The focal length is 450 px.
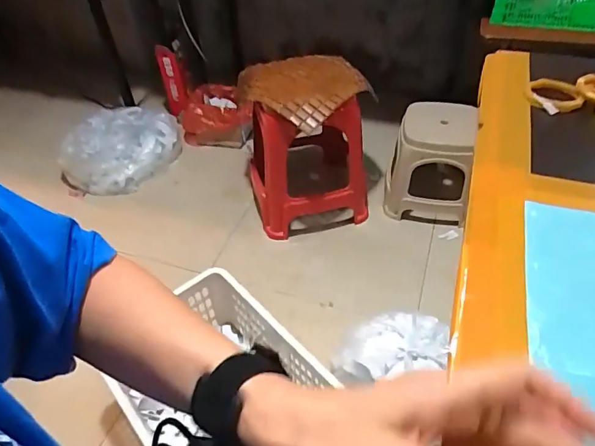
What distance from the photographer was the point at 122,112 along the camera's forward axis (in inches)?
62.62

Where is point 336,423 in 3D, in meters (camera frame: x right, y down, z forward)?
(0.018, 0.092, 0.206)

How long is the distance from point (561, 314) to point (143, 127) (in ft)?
5.11

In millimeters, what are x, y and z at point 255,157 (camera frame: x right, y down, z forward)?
(-123, -195, 1333)

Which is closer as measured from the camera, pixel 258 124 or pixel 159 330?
pixel 159 330

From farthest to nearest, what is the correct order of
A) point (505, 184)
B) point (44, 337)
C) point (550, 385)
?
1. point (505, 184)
2. point (44, 337)
3. point (550, 385)

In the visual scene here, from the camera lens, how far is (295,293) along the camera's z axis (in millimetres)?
1260

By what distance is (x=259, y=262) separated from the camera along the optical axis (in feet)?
4.50

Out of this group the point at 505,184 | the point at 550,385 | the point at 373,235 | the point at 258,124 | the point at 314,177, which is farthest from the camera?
the point at 314,177

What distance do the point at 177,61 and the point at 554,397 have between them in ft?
5.51

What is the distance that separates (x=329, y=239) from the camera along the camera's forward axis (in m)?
1.41

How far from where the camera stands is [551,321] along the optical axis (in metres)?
0.31

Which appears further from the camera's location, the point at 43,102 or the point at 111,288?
the point at 43,102

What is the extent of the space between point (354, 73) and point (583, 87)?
75.9 centimetres

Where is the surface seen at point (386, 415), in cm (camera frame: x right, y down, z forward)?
(3.9, 8.5, 19.9)

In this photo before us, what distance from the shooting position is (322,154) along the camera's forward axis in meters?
1.65

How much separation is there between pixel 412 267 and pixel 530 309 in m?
0.99

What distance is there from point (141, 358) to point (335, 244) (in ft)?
3.72

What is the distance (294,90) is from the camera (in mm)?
1262

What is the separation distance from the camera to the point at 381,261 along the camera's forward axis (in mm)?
1335

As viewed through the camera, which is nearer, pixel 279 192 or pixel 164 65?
pixel 279 192

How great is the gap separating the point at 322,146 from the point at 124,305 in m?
1.37

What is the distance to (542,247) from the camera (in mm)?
357
